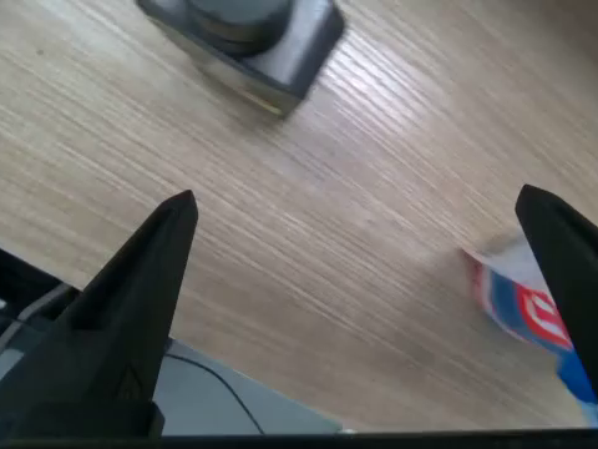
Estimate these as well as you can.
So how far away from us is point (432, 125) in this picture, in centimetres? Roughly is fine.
24 centimetres
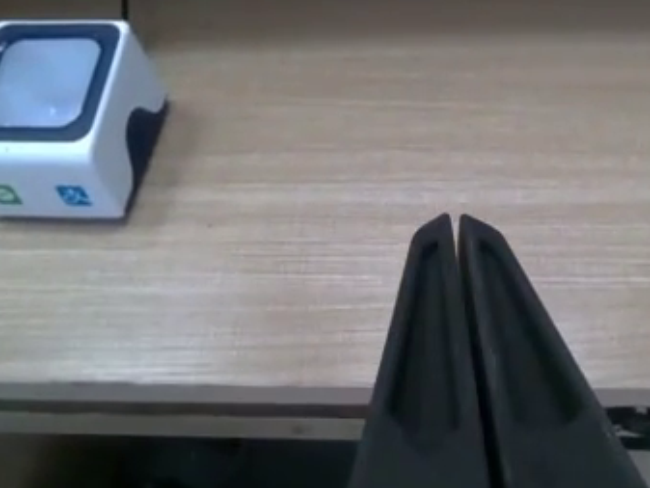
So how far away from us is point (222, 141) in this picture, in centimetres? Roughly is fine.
43 centimetres
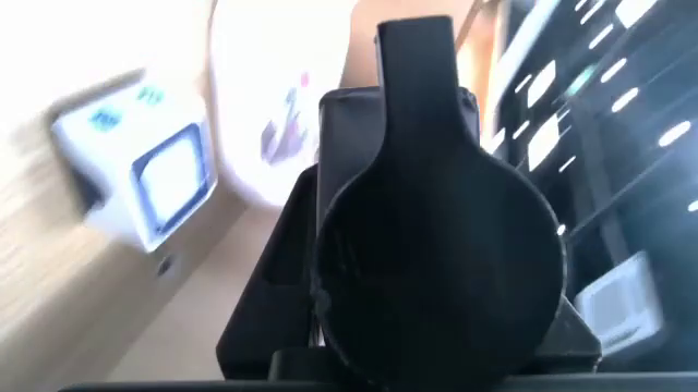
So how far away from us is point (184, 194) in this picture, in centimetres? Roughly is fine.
31 centimetres
